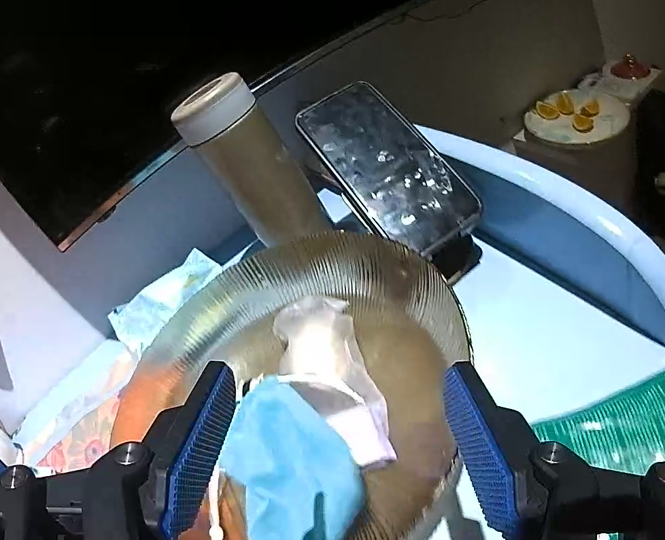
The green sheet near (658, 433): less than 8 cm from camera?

no

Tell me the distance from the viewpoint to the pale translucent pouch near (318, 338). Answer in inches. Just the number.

11.6

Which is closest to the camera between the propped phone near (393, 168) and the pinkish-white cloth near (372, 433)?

pinkish-white cloth

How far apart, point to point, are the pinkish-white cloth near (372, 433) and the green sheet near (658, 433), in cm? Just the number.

17.5

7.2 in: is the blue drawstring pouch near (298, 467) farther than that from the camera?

yes

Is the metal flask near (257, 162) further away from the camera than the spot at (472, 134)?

no

